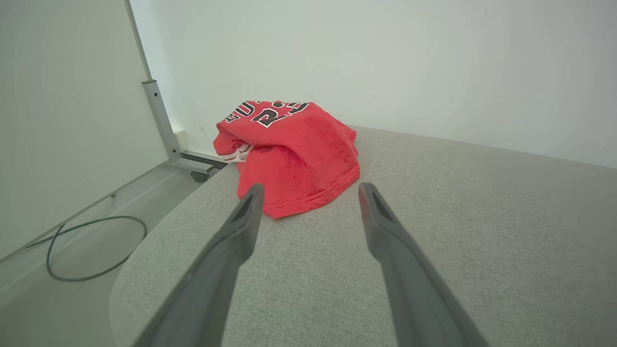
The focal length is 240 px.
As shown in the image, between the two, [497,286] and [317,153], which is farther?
[317,153]

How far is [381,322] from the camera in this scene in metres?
0.20

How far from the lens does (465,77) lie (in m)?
0.58

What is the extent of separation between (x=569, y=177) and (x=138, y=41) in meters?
1.15

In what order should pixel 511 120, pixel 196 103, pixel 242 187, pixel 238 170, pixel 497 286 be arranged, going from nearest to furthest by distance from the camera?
pixel 497 286 < pixel 242 187 < pixel 238 170 < pixel 511 120 < pixel 196 103

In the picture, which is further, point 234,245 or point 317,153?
point 317,153

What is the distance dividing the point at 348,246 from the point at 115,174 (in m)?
0.86

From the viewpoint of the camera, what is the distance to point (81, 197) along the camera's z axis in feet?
2.20

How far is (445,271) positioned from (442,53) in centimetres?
56.4

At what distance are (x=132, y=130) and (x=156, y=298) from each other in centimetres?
77.8

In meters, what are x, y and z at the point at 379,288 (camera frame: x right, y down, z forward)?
(0.065, 0.101, 0.224)

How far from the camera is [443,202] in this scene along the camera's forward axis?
30.4 centimetres

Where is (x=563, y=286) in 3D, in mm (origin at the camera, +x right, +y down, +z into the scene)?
(242, 99, 213)

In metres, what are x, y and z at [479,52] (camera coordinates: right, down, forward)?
(0.400, -0.314, 0.541)

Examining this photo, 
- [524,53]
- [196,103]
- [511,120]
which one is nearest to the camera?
[524,53]

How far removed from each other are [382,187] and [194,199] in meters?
0.28

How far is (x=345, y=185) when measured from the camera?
0.33m

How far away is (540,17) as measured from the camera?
472 mm

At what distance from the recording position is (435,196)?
1.030 feet

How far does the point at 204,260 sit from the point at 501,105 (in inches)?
29.76

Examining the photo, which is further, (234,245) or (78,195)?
(78,195)

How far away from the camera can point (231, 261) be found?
74 mm

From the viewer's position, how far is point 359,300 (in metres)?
0.22
